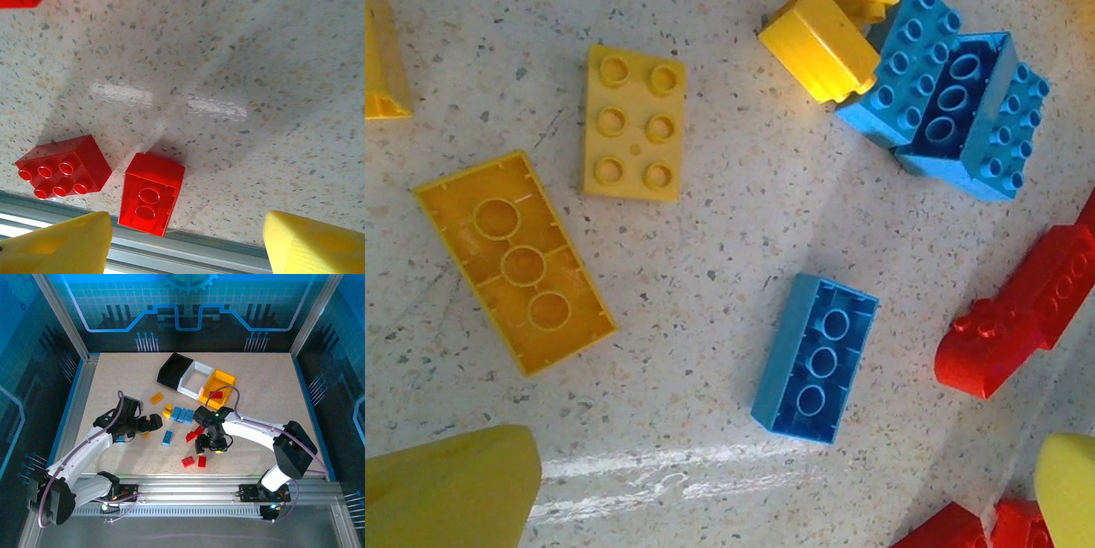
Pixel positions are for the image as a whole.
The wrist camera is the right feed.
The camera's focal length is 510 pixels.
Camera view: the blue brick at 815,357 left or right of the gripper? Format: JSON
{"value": "right"}
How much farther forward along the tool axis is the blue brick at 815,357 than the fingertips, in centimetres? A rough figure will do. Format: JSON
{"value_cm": 10}
